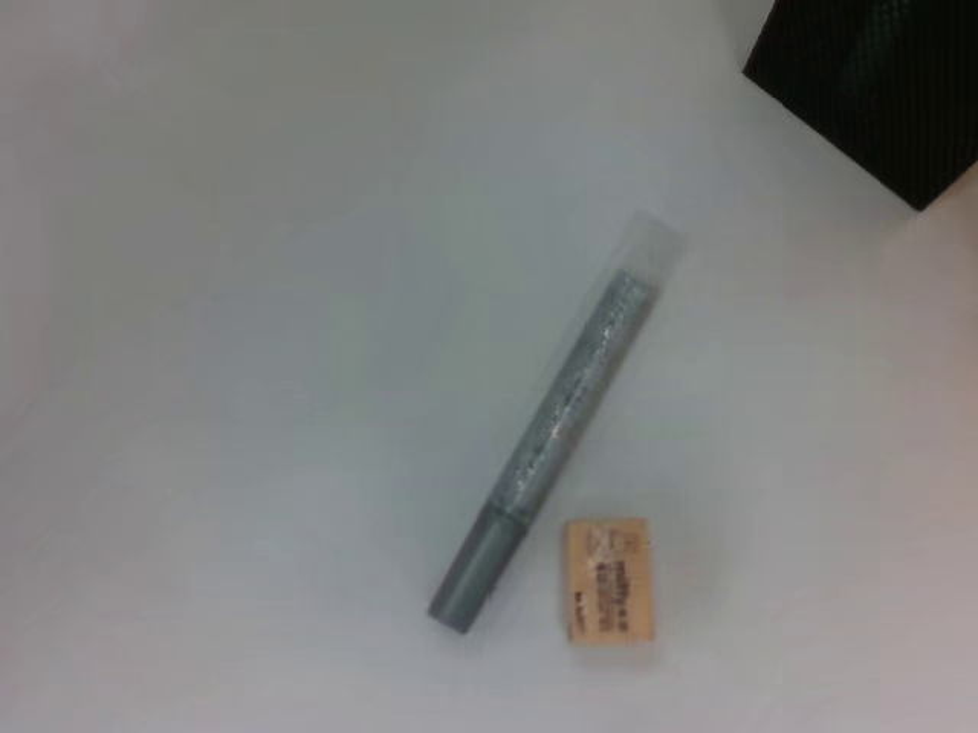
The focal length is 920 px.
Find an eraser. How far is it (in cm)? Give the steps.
Location: (610, 584)
Edge pixels: (606, 520), (610, 643)
Apparent span = √((610 - 606)² + (643 - 520)²) = 123 px
True span ≈ 3.1 cm
Distance = focal length × true span / apparent span = 920 × 3.1 / 123 = 23.2 cm
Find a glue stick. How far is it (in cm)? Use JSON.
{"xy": [558, 417], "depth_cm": 26.3}
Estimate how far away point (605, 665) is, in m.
0.247
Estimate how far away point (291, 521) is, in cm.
25.5
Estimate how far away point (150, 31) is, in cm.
29.4
